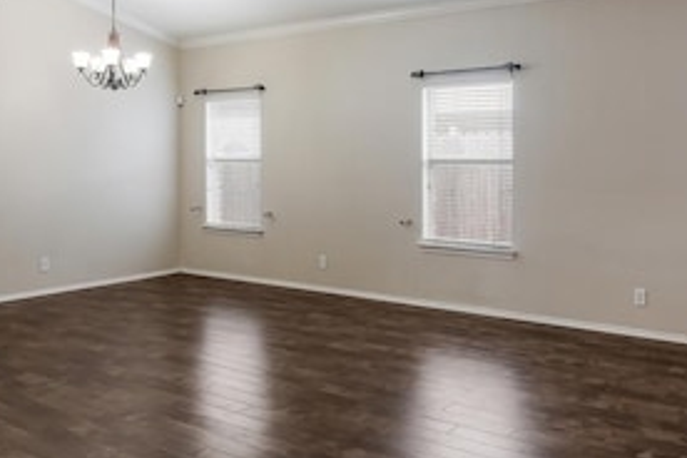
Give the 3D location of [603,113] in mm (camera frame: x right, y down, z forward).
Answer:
(1991, -885, 5108)

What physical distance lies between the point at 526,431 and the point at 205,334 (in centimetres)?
281

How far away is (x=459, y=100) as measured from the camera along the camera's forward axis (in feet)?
19.6

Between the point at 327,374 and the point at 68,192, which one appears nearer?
the point at 327,374

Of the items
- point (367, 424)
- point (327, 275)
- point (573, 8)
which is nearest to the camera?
point (367, 424)

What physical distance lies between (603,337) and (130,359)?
3303 mm

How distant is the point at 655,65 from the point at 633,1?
52 centimetres

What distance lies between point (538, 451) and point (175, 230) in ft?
19.7

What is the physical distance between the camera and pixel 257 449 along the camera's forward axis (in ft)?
10.9

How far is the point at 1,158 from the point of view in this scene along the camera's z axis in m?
6.68

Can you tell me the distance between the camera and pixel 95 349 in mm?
5103

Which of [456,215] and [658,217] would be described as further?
[456,215]

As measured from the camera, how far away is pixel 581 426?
11.2 ft

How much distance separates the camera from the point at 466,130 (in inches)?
234

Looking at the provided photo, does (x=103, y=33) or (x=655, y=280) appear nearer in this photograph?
(x=655, y=280)

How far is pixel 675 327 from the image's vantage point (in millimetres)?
4916

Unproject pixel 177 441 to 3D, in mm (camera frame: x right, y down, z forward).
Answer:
(-740, 963, 3431)

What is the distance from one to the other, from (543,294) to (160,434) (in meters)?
3.25

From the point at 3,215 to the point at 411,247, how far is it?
3756mm

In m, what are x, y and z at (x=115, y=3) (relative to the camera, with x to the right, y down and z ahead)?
(-2.24, -2.27, 7.06)

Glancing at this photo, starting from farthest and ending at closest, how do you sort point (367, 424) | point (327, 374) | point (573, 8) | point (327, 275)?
point (327, 275)
point (573, 8)
point (327, 374)
point (367, 424)

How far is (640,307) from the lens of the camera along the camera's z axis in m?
5.08

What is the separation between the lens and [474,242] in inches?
235
